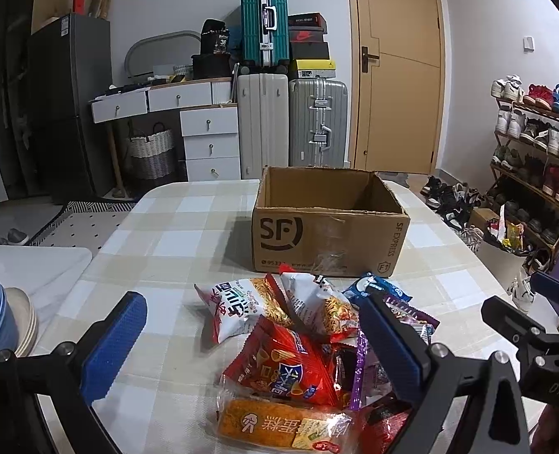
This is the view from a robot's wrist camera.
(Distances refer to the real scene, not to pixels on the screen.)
How far apart, point to point, are point (172, 249) and point (329, 337)? No need to be exact. Don't use digits.
Thirty-five centimetres
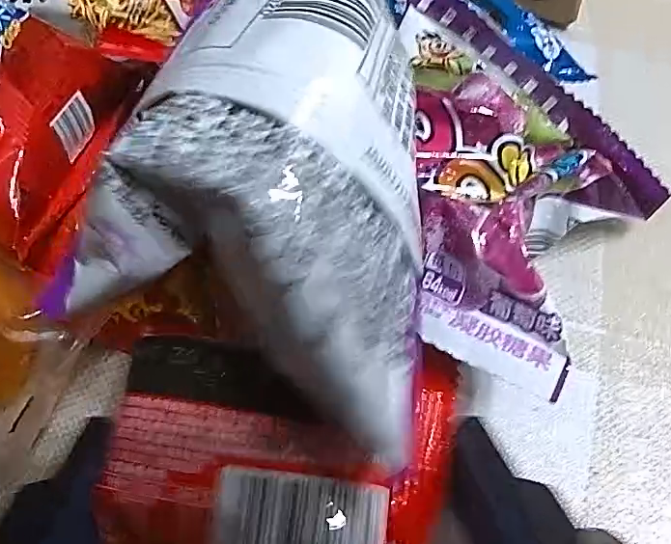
How far apart, point to point, are point (350, 372) and point (47, 84)? No need to be exact. Don't use digits.
Thirteen centimetres
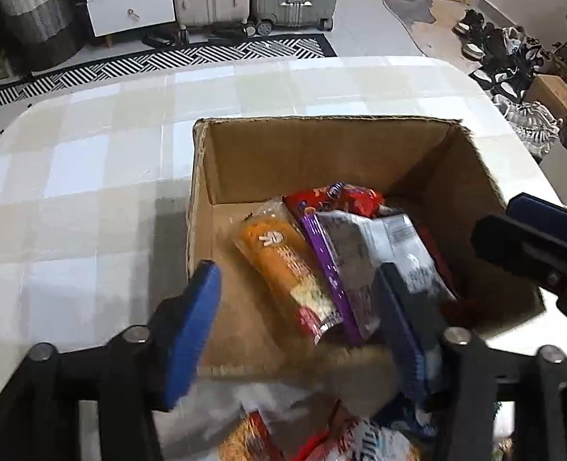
How far apart, point to point, are point (321, 112) and point (28, 81)? No need to be exact. Don't use digits.
One hundred sixty-five centimetres
